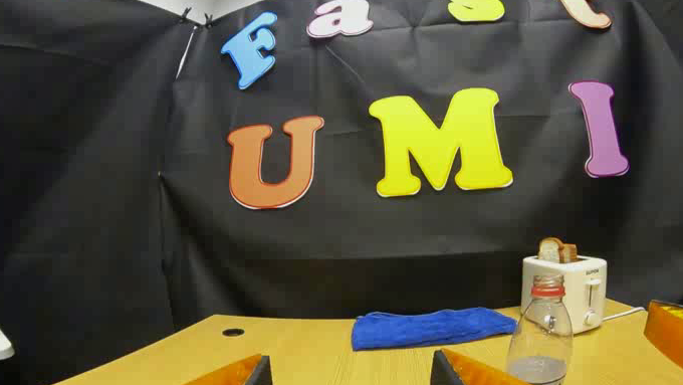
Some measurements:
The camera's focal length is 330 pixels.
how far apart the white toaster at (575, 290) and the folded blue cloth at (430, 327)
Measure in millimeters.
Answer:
306 millimeters.
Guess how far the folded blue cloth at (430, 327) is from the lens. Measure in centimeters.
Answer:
58.8 centimeters.
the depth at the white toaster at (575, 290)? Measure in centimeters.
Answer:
42.8 centimeters.
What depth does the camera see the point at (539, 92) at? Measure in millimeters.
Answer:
717 millimeters.
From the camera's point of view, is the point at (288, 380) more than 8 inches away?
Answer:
Yep.
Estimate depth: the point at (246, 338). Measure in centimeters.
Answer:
62.8 centimeters.
